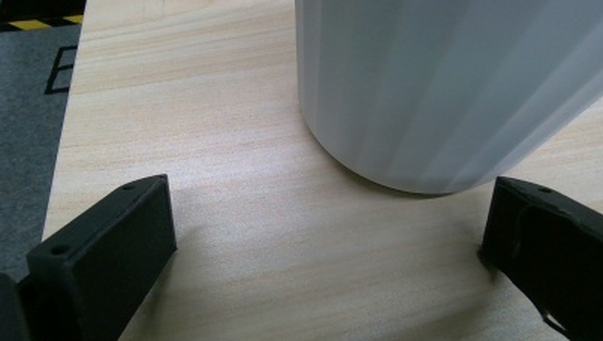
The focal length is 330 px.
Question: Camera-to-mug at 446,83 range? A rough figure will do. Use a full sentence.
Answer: The depth of the mug at 446,83 is 6 cm.

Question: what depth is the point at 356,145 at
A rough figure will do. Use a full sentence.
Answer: The estimated depth of the point at 356,145 from the camera is 9 cm.

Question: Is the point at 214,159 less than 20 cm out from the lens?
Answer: yep

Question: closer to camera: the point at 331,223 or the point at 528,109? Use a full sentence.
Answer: Of the point at 331,223 and the point at 528,109, the one in front from the camera's view is the point at 528,109.

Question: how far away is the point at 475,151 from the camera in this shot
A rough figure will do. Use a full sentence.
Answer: From where the picture was taken, the point at 475,151 is about 8 cm away.

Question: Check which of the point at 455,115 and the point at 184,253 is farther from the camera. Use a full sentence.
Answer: Of the point at 455,115 and the point at 184,253, the more distant from the viewpoint is the point at 184,253.

